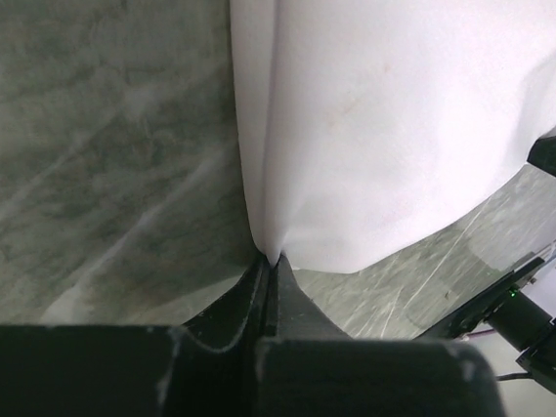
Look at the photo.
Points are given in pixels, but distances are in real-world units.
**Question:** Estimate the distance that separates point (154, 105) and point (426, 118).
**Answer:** around 9.3 centimeters

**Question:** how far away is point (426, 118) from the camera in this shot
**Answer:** around 13.4 centimeters

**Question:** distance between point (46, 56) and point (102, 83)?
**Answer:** around 1.1 centimeters

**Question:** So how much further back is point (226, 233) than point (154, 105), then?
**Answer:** around 4.1 centimeters

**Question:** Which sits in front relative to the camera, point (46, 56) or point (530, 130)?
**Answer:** point (46, 56)

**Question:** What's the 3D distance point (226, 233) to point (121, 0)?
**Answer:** around 7.5 centimeters

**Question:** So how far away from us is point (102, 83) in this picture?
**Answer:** around 7.9 centimeters

